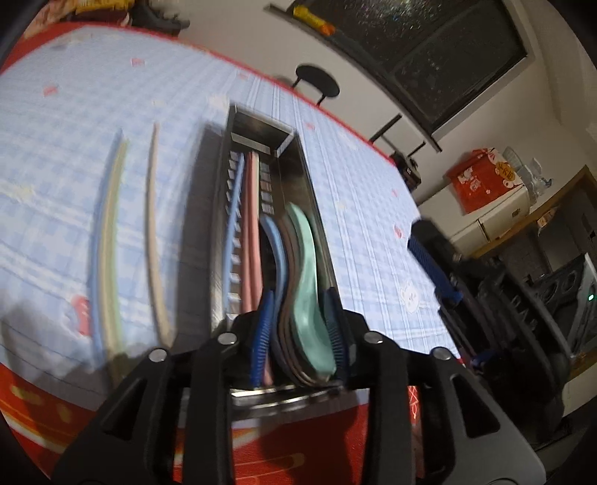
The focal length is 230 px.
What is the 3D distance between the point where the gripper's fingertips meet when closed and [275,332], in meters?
0.035

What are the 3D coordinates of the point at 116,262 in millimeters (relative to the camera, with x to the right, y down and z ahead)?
(-120, 15, 117)

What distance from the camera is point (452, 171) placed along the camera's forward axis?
1.596m

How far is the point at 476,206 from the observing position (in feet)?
4.436

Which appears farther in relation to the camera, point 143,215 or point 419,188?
point 419,188

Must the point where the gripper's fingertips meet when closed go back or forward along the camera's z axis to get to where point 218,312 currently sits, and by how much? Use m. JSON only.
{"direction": "back", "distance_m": 0.022}

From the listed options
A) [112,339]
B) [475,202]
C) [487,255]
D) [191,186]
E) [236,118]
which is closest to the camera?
[112,339]

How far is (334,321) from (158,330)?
107 millimetres

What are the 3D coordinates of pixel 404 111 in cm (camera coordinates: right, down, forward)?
(70.3, -84.9, 123.8)

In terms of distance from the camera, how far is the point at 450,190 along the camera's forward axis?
5.178ft

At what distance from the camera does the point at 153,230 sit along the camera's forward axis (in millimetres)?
142

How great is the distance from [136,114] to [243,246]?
0.640ft

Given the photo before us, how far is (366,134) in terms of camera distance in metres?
1.409

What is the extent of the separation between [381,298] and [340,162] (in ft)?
0.858

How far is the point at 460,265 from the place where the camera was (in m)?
0.111

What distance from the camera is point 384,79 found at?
1136 millimetres

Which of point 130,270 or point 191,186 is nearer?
point 130,270

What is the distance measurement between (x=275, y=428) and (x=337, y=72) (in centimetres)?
142.7

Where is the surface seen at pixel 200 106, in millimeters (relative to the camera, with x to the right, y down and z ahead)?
(-131, -177, 250)

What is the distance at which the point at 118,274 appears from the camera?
114mm

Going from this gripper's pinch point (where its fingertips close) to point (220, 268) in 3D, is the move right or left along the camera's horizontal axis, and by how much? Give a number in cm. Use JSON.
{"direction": "left", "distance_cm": 4.3}

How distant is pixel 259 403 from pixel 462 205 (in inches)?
75.77

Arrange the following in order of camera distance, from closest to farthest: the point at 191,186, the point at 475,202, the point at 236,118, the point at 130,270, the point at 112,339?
the point at 112,339 < the point at 130,270 < the point at 191,186 < the point at 236,118 < the point at 475,202

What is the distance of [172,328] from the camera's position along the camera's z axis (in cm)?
12.2

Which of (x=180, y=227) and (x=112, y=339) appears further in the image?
(x=180, y=227)

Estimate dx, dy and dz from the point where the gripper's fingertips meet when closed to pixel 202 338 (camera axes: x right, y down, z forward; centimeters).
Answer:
(-6.3, 3.0, 0.0)

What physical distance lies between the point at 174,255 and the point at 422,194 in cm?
221.5
